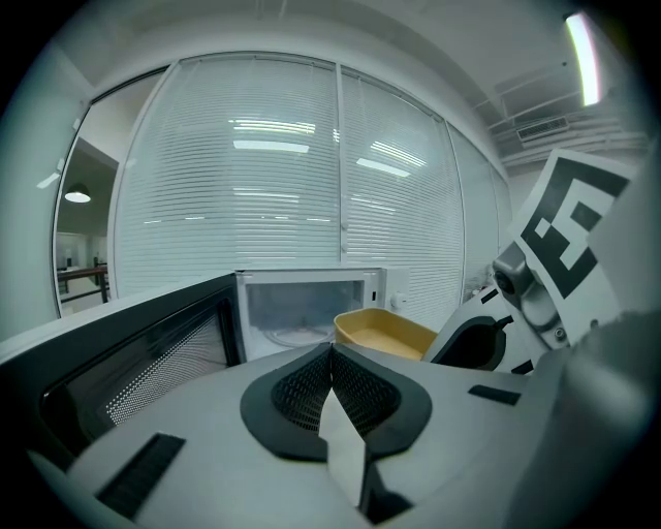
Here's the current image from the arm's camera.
* **additional distance the microwave at (305,305) beyond the container at (383,333):** 0.359 meters.
* **additional distance point (446,166) beyond point (294,191):** 0.321 meters.
* **additional distance point (422,292) beyond point (269,125):** 0.336 meters.
